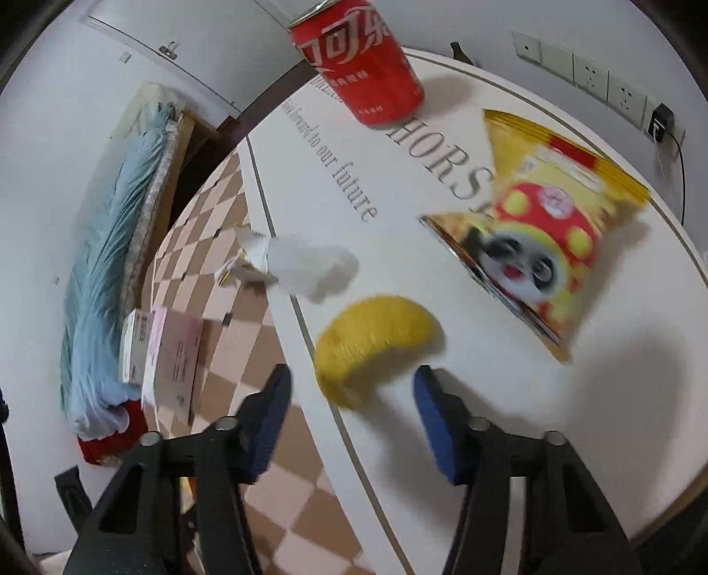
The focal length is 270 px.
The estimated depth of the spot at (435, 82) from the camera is 178 millimetres.
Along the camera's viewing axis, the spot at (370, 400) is 137 millimetres out.
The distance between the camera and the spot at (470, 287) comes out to 127 millimetres.
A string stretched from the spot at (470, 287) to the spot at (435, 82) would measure 196 millimetres.
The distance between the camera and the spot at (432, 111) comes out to 170 millimetres.
